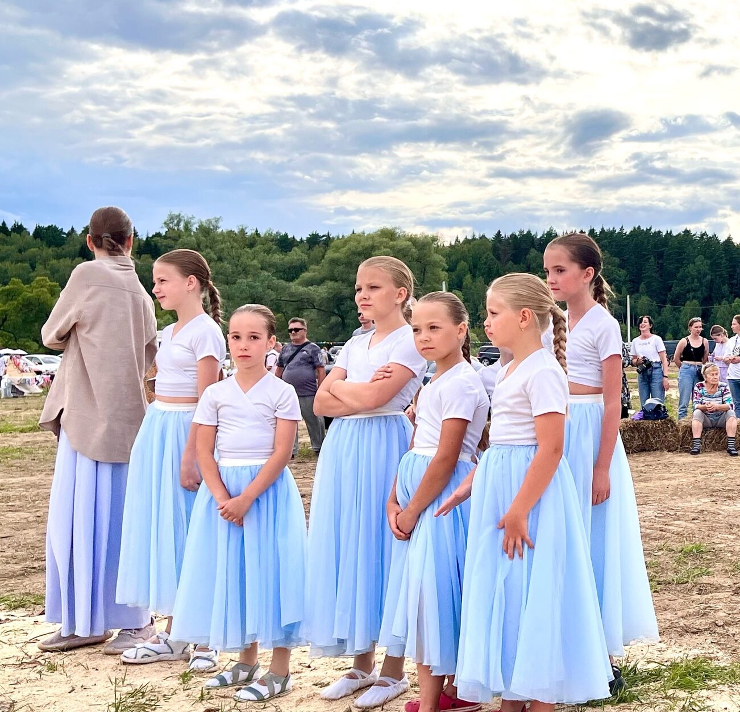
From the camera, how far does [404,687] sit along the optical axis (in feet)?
14.1

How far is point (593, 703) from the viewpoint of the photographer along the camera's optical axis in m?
4.08

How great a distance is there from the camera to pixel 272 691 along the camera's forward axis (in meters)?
4.34

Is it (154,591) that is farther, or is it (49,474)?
(49,474)

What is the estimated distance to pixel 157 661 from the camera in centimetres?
496

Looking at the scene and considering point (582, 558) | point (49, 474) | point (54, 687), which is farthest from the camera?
point (49, 474)

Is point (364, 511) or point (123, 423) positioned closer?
point (364, 511)

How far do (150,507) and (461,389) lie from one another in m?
1.93

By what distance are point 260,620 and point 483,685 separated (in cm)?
118

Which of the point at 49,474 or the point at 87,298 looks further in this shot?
the point at 49,474

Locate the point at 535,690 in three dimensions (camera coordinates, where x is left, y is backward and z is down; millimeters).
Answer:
(-594, -3452, 1201)

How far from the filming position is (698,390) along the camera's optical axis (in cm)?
1415

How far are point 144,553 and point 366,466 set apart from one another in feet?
4.62

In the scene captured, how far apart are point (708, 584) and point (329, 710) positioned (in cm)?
314

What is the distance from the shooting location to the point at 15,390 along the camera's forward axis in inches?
1508

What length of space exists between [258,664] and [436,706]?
1.38 metres

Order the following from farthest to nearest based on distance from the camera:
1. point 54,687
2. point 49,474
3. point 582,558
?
point 49,474 > point 54,687 > point 582,558

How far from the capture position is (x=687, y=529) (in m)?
8.17

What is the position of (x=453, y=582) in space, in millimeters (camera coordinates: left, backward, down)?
(-330, -3797, 898)

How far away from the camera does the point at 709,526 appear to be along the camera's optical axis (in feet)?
27.1

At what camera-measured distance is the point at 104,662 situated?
4.97m

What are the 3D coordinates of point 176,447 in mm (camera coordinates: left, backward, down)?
(979, -4867, 464)

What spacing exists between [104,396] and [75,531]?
0.73 m
